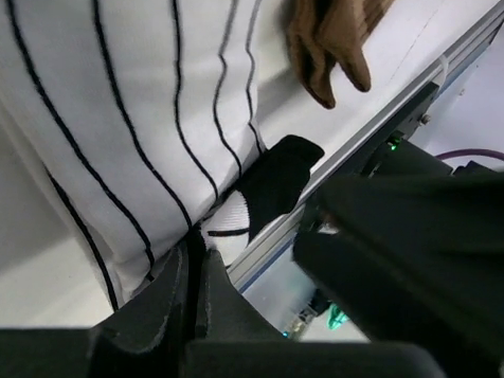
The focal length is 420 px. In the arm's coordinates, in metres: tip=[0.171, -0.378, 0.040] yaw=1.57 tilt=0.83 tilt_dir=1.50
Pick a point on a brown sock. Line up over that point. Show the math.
Brown sock: at (335, 14)
Going straight down, the gripper lands at: (143, 208)
Error right in the picture ~ 0.081 m
Error up in the picture ~ 0.054 m
Picture right, in the arm's axes = (cos(yaw), sin(yaw)) = (cos(1.57), sin(1.57)) = (0.001, 1.000)
Picture up, in the arm's axes = (-sin(yaw), cos(yaw)) = (-1.000, 0.001)
Move = error right * picture right + error up * picture up = 0.081 * (0.001, 1.000) + 0.054 * (-1.000, 0.001) = (-0.054, 0.081) m
Goal = tip + move = (0.171, -0.378) + (-0.054, 0.081) = (0.117, -0.297) m
Distance to move = sqrt((-0.054)**2 + 0.081**2) = 0.097 m
Lined up before the move (within 0.02 m)? 0.097 >= 0.02, so no
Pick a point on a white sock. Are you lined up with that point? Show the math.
White sock: at (133, 77)
Going straight down, the gripper lands at: (143, 208)
Error right in the picture ~ 0.003 m
Error up in the picture ~ 0.063 m
Picture right, in the arm's axes = (cos(yaw), sin(yaw)) = (cos(1.57), sin(1.57)) = (0.001, 1.000)
Picture up, in the arm's axes = (-sin(yaw), cos(yaw)) = (-1.000, 0.001)
Move = error right * picture right + error up * picture up = 0.003 * (0.001, 1.000) + 0.063 * (-1.000, 0.001) = (-0.063, 0.003) m
Goal = tip + move = (0.171, -0.378) + (-0.063, 0.003) = (0.108, -0.375) m
Distance to move = sqrt((-0.063)**2 + 0.003**2) = 0.063 m
Lined up (within 0.02 m)? 0.063 >= 0.02, so no
